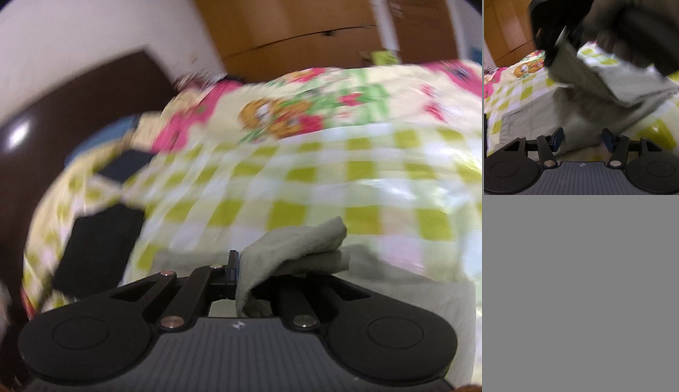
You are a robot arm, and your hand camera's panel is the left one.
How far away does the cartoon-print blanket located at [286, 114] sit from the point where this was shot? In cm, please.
The camera is separated from the cartoon-print blanket located at [286, 114] by 59.8 centimeters.
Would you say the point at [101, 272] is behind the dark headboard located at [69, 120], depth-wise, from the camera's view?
no
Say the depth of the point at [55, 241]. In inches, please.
Measured from the camera, the point at [55, 241] is 21.5 inches away.
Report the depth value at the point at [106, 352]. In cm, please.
Looking through the camera, the point at [106, 352] is about 3.9 centimeters away.
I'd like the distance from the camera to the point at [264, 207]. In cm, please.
The depth of the point at [264, 207] is 34.1 centimeters.
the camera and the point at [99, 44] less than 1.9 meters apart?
yes
